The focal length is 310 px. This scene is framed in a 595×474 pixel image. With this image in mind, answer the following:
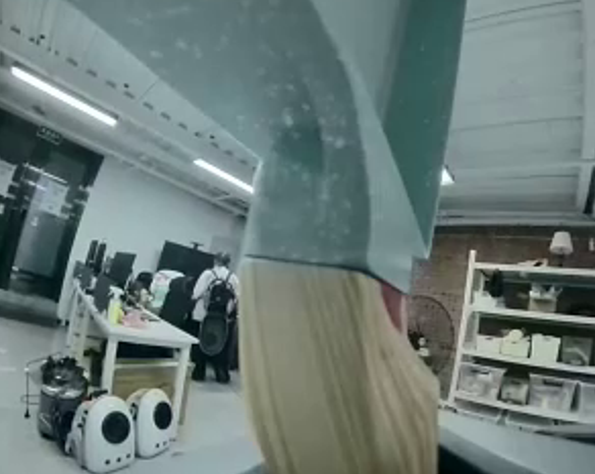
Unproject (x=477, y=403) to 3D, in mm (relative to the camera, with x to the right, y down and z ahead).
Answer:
(1558, 1526, 2214)

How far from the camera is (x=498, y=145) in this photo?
2229 mm

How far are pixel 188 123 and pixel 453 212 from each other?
316.2cm

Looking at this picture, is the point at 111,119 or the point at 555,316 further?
the point at 111,119

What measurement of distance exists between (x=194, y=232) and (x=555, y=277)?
188.14 inches

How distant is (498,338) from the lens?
7.169ft

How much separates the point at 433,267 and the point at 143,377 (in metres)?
2.99

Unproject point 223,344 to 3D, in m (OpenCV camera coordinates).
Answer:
(-0.846, 1.176, 3.333)

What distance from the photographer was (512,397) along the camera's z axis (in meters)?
1.94

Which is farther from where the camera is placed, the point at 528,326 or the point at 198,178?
the point at 198,178

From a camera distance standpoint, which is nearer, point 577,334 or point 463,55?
point 463,55

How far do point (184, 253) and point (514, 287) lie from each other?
13.971 feet

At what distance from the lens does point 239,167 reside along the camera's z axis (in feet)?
12.99

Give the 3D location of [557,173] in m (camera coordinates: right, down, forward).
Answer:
(2.367, -0.631, 2.182)

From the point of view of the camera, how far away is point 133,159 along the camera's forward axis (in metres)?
4.17

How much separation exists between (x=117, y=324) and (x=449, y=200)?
340.0 centimetres

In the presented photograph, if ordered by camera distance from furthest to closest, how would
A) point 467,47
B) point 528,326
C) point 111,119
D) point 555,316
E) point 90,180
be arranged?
point 90,180 → point 111,119 → point 528,326 → point 555,316 → point 467,47

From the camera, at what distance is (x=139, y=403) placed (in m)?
1.64

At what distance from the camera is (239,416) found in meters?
2.49

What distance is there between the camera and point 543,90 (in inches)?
59.51

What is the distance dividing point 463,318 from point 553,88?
1989 millimetres

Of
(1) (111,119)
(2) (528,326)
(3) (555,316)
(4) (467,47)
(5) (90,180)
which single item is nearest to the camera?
(4) (467,47)

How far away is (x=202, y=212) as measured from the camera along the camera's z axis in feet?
16.48
